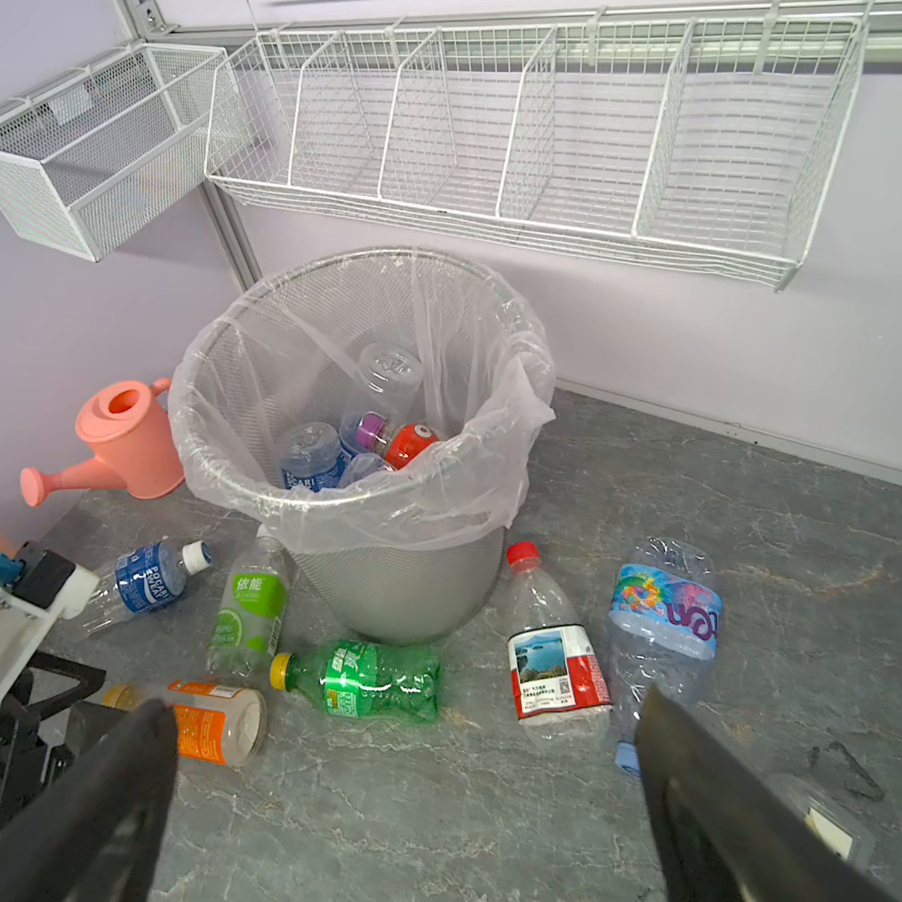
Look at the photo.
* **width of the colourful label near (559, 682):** 3.0 in.
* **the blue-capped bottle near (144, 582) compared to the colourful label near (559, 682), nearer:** The colourful label.
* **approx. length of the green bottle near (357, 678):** 6.3 in.
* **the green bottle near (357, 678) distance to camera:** 18.7 in.
